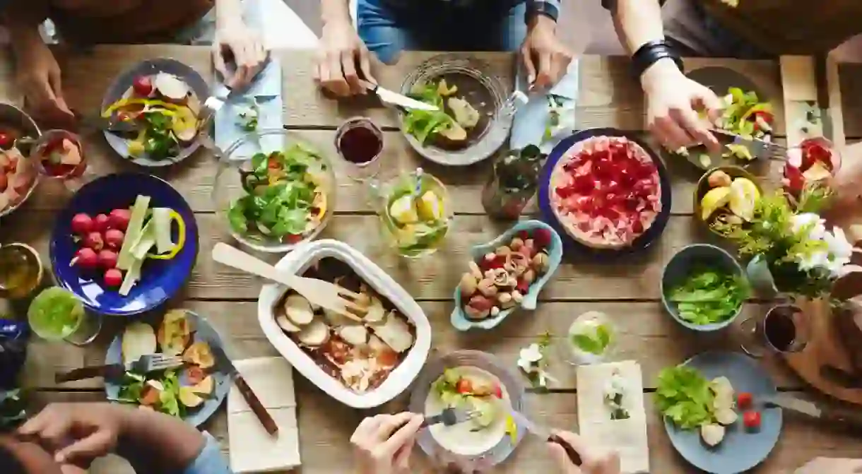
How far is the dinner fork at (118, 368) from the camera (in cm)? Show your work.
Endpoints: (55, 377), (182, 358)
Actual size ≈ 20.0 cm
Apparent size = sqrt((182 - 55)^2 + (377 - 358)^2) = 128 px
Focal length ≈ 740 px
Distance = focal length * actual size / apparent size = 740 * 20.0 / 128 = 115.6 cm
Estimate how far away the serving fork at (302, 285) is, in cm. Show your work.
Endpoints: (211, 251), (366, 311)
Actual size ≈ 26.0 cm
Apparent size = sqrt((366 - 211)^2 + (311 - 251)^2) = 166 px
Distance = focal length * actual size / apparent size = 740 * 26.0 / 166 = 115.9 cm
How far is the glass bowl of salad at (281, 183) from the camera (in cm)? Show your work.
Endpoints: (273, 129), (273, 252)
Actual size ≈ 20.2 cm
Apparent size = 252 - 129 = 123 px
Distance = focal length * actual size / apparent size = 740 * 20.2 / 123 = 121.5 cm
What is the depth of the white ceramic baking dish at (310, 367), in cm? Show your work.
Endpoints: (276, 263), (411, 384)
Actual size ≈ 28.6 cm
Apparent size = sqrt((411 - 276)^2 + (384 - 263)^2) = 181 px
Distance = focal length * actual size / apparent size = 740 * 28.6 / 181 = 116.9 cm
